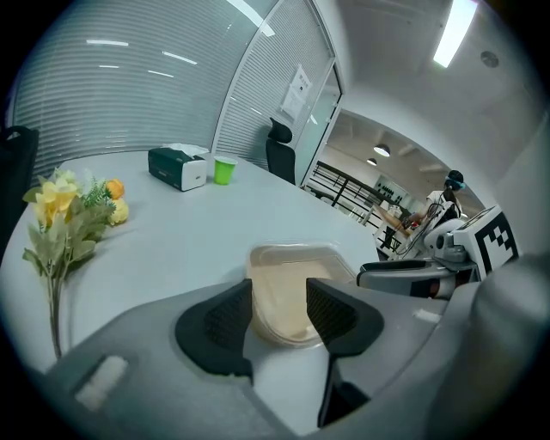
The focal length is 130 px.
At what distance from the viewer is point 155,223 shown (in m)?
0.170

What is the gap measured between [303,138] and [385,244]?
2.582 m

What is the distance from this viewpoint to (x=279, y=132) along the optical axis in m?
0.936

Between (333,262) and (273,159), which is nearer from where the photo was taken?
(333,262)

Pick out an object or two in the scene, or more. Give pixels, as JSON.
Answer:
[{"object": "person", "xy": [451, 193]}, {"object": "container", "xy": [288, 289]}]

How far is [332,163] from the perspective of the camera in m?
3.810

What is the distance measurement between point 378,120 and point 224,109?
2.583 m

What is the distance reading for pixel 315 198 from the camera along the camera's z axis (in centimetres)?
64.9

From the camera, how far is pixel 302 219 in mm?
380

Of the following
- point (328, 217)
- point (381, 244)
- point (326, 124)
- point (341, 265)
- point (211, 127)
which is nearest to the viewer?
point (341, 265)

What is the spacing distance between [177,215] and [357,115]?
302.7 centimetres

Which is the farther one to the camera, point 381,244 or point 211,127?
point 381,244

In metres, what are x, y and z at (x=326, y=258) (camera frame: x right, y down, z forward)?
(0.068, 0.055, 0.169)

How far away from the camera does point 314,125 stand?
1.607m

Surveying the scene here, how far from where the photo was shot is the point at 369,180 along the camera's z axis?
3.426m

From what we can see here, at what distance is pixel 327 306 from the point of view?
2.65 inches

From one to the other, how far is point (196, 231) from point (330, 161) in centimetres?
447.7

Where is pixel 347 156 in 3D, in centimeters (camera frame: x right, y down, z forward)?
(221.7, -192.2, 354.6)
